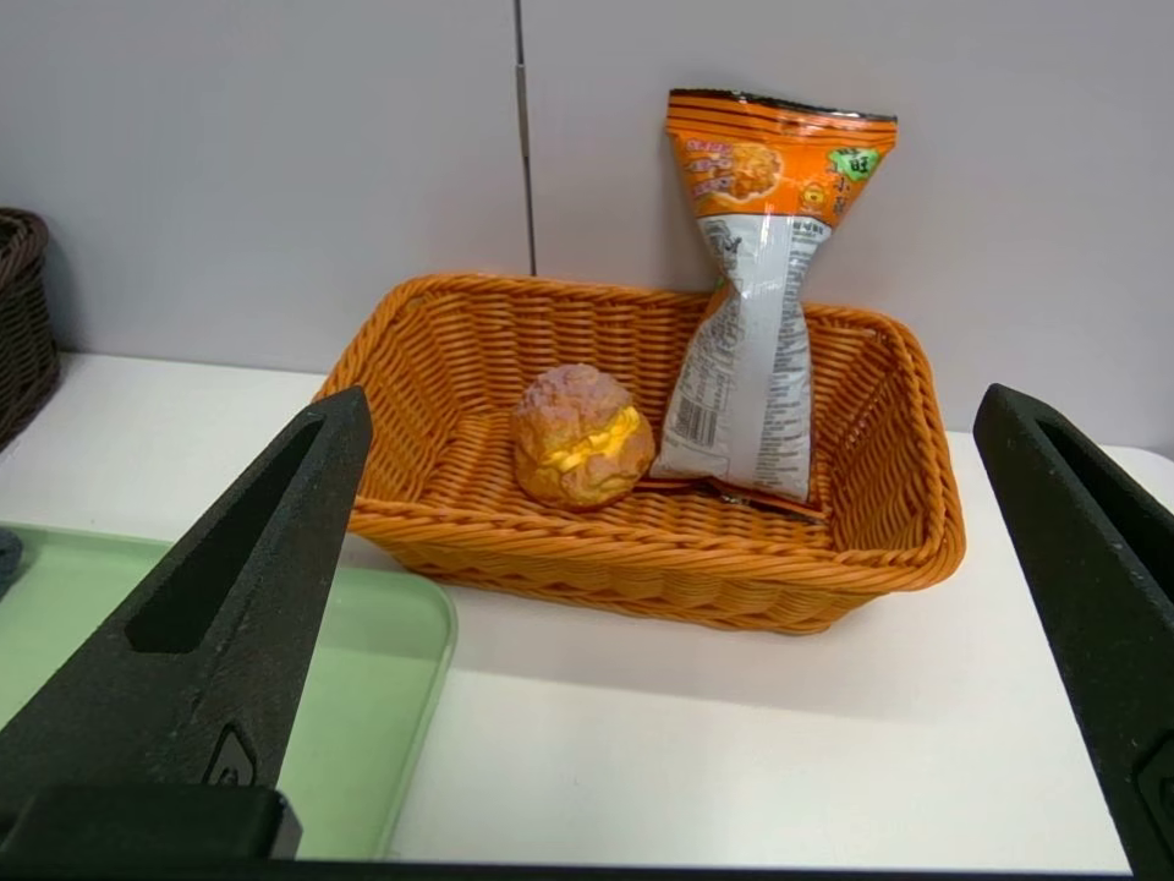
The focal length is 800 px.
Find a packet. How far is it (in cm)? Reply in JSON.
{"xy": [777, 157], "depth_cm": 36.7}
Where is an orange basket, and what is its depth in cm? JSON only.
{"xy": [674, 554], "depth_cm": 31.1}
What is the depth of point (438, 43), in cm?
38.3
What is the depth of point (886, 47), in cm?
35.8
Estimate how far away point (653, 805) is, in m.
0.327
